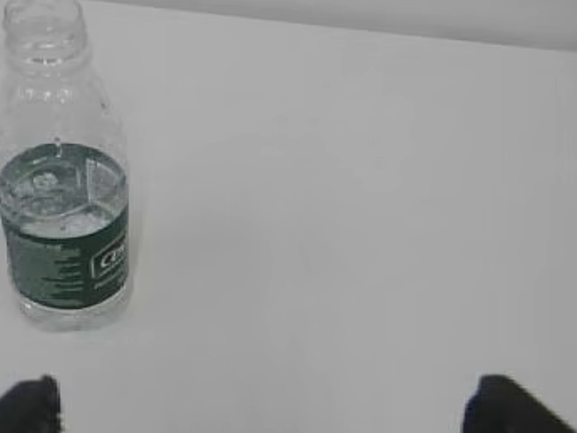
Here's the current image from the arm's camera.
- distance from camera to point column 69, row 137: 33.0 cm
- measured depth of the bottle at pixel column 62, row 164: 33.5 cm
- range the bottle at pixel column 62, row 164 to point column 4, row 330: 11.6 cm
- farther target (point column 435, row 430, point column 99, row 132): point column 435, row 430
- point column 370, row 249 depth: 47.3 cm
